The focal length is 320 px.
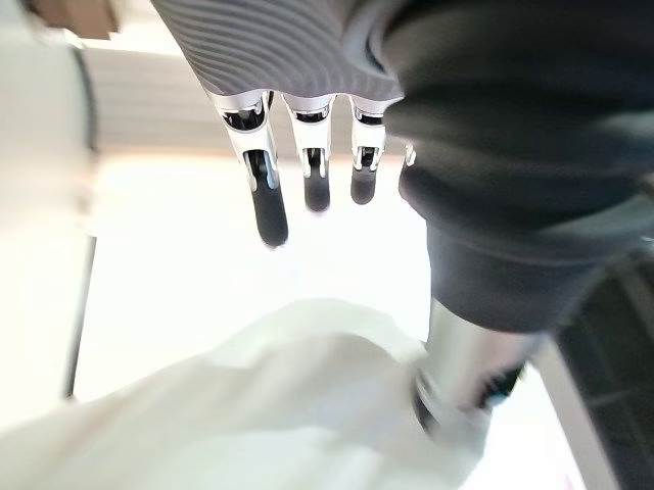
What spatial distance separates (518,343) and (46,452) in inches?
5.00

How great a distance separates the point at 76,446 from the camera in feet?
0.28

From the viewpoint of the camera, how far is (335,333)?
96mm

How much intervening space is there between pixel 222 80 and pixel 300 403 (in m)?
0.09

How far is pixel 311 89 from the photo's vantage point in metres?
0.07

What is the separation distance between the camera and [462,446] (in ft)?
0.27

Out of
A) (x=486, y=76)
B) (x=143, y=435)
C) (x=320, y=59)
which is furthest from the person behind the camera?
(x=143, y=435)

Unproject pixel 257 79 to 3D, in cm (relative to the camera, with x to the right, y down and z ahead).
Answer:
(-1.6, -4.0, 6.8)

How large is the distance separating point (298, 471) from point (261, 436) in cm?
1.4

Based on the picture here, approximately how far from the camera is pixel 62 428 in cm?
9.0

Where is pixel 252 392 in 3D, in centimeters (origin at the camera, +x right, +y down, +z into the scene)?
(-2.4, 3.8, 9.4)

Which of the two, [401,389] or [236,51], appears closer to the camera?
[236,51]

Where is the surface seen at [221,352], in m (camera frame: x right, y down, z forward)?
(-0.033, 0.027, 0.094)

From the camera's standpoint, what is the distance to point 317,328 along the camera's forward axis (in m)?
0.10

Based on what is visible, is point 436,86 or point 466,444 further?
point 466,444

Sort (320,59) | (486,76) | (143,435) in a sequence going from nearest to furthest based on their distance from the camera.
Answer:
(486,76) < (320,59) < (143,435)

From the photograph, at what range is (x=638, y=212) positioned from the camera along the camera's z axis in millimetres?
44

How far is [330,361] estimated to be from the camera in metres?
0.09

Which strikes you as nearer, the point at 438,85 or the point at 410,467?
the point at 438,85

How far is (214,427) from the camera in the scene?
0.292 feet

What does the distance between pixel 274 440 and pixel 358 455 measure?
2.4 centimetres

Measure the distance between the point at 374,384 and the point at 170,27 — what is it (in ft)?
0.33

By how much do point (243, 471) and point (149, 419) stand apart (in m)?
0.03
